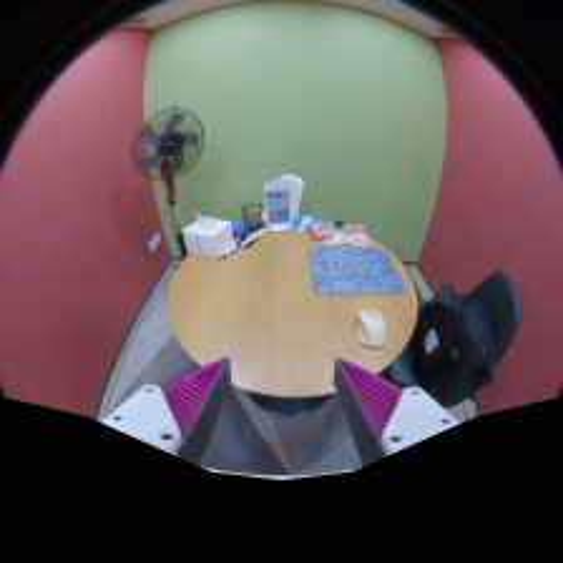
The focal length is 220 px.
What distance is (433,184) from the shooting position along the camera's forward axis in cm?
140.5

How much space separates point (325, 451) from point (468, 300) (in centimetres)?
93.7

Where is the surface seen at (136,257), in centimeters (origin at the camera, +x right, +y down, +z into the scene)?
(-111.0, -17.8, 141.4)

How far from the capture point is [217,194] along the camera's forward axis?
1579mm

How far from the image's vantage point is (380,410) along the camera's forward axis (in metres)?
0.086

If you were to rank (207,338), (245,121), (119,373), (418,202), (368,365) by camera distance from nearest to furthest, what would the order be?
(368,365), (207,338), (119,373), (245,121), (418,202)

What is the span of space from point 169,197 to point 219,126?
624mm

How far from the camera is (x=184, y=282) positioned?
653 millimetres

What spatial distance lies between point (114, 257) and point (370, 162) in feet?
6.368

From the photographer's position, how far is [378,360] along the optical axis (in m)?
0.439

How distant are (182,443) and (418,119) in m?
1.969

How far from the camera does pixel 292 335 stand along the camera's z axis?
19.86 inches

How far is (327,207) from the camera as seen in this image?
1643mm

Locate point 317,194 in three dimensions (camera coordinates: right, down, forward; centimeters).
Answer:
(27.5, -65.7, 157.8)

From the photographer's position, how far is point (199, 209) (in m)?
1.662

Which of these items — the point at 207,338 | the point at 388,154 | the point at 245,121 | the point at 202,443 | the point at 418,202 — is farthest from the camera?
the point at 418,202

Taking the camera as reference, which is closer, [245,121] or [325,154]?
[245,121]

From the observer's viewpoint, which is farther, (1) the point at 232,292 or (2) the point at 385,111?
(2) the point at 385,111

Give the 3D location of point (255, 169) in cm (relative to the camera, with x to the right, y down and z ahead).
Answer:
(-19.6, -81.2, 145.7)

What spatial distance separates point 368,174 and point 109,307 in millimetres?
2068

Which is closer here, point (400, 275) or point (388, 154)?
point (400, 275)

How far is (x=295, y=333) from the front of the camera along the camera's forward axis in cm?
51.0

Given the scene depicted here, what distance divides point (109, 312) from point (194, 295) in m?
1.017
